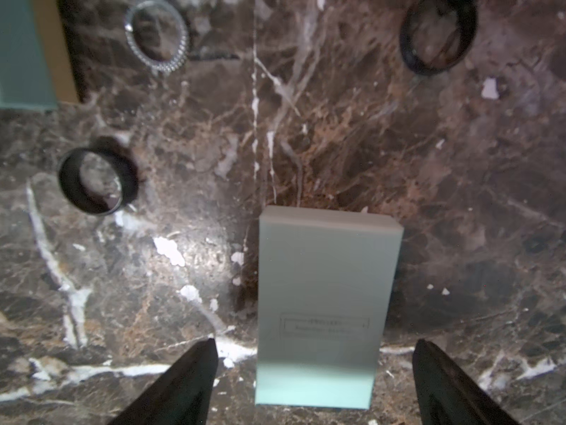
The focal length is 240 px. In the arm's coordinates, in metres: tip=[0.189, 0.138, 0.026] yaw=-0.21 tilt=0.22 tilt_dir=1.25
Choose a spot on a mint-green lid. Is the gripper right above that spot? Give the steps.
Mint-green lid: at (325, 294)
Where the gripper would land: (314, 351)
Error right in the picture ≈ 0.004 m
Error up in the picture ≈ 0.024 m
Picture right, in the arm's axes = (cos(yaw), sin(yaw)) = (cos(-0.21), sin(-0.21)) = (0.978, -0.208)
Picture up, in the arm's axes = (-sin(yaw), cos(yaw)) = (0.208, 0.978)
Move = error right × picture right + error up × picture up = 0.004 × (0.978, -0.208) + 0.024 × (0.208, 0.978) = (0.009, 0.023) m
New position = tip + move = (0.189, 0.138) + (0.009, 0.023) = (0.198, 0.161) m
Length of the move = √(0.009² + 0.023²) = 0.025 m
Lined up (within 0.02 m)? 0.025 ≥ 0.02, so no
